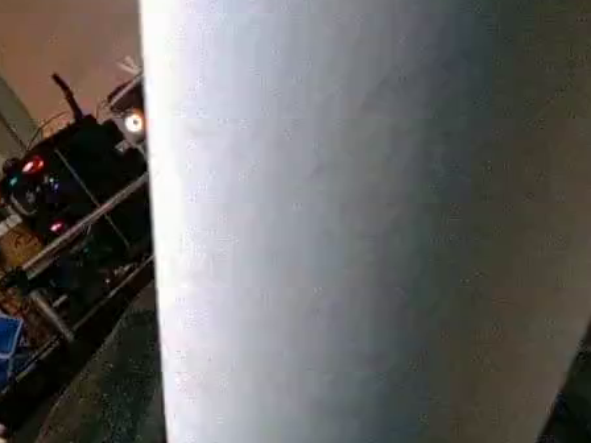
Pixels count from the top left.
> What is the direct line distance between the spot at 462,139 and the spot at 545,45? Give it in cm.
0.9
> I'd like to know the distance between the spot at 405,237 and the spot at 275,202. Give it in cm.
1.2
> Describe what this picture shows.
A pale, smooth surface fills most of the view up close, with dark equipment and other clutter visible behind it.
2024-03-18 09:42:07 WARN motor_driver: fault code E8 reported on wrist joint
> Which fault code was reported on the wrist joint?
E8
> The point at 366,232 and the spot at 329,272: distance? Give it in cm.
0.5
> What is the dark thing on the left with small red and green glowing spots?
Some kind of electronic equipment
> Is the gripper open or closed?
It can't be told, because no gripper fingers are clearly visible.
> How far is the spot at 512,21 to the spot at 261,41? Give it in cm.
1.8
